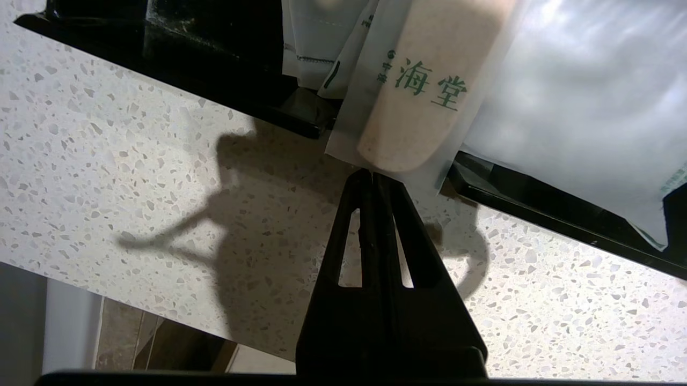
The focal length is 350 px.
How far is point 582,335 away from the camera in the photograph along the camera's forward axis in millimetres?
179

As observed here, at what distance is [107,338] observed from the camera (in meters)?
0.537

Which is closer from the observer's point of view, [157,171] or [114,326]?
[157,171]

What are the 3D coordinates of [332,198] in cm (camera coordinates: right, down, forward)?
(-0.5, -0.1, 15.9)

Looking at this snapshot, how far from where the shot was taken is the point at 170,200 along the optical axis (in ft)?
0.542

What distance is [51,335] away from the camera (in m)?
0.519

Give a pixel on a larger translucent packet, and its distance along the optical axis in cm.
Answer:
(574,101), 9.5 cm

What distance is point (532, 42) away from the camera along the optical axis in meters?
0.097

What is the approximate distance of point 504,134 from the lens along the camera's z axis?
10.6cm

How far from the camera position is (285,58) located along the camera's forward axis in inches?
4.90

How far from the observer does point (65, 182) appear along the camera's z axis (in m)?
0.165

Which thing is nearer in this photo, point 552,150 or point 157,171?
point 552,150

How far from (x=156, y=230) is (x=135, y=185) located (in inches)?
0.94

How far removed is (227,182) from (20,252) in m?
0.125

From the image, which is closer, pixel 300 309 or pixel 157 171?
pixel 157 171

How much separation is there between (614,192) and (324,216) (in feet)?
0.354

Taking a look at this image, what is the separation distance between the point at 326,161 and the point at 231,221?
0.183 feet

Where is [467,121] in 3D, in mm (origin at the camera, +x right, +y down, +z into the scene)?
(38, -24, 107)
